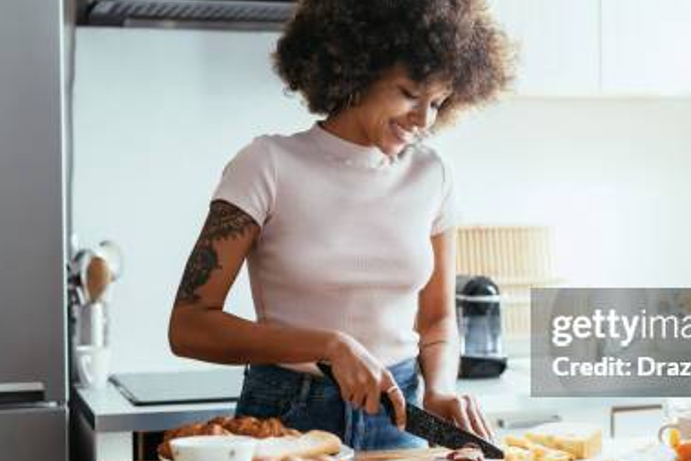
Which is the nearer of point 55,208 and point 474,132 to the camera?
point 55,208

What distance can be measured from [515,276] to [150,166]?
0.97m

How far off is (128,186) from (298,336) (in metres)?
1.58

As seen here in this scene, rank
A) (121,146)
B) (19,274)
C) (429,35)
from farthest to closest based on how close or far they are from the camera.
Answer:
(121,146)
(19,274)
(429,35)

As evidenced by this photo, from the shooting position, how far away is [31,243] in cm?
268

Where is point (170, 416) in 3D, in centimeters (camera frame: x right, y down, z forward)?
(-34, 36, 272)

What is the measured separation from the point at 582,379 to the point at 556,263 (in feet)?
1.66

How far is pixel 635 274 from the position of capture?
3698 mm

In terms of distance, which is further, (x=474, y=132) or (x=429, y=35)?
(x=474, y=132)

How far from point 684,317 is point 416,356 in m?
1.41

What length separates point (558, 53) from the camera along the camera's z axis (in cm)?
328

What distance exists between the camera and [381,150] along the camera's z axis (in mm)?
2123

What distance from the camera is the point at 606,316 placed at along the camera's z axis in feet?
11.4

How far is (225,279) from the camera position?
197 cm

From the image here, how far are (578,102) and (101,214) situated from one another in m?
1.28

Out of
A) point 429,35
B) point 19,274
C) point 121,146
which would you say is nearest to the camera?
point 429,35

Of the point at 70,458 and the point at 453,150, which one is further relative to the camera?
the point at 453,150

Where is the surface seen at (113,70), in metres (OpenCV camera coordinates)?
(-0.56, -0.39, 3.35)

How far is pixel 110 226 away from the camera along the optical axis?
3350mm

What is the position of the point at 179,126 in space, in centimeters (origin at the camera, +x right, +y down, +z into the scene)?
(-40, -25, 338)

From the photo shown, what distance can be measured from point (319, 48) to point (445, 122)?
0.24 m

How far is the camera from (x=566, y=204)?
3.65 meters

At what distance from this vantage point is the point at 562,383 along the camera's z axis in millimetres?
3197
